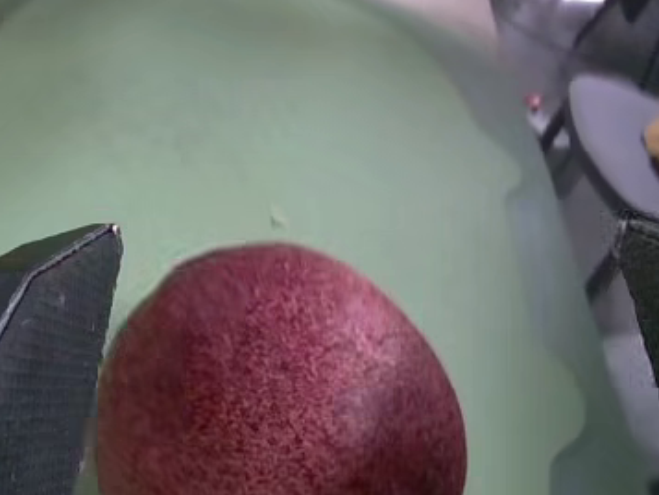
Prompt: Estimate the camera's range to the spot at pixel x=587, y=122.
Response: 1032 mm

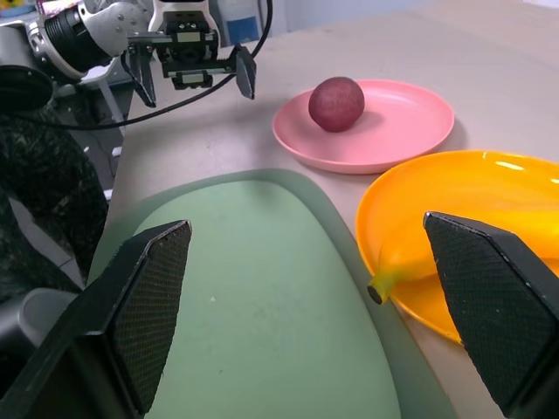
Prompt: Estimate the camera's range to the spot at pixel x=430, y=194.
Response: 292 mm

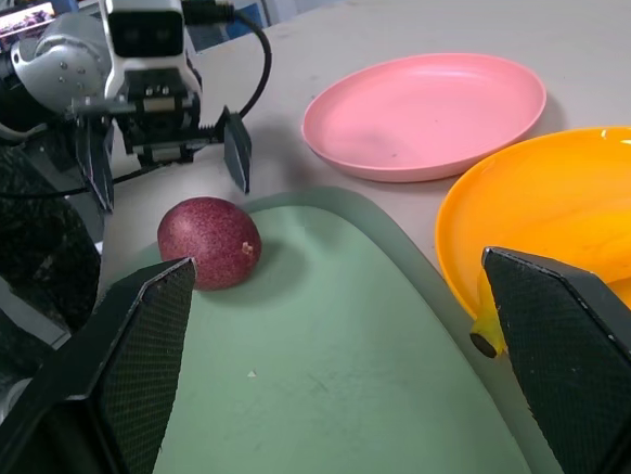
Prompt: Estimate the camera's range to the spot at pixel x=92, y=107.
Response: 253 mm

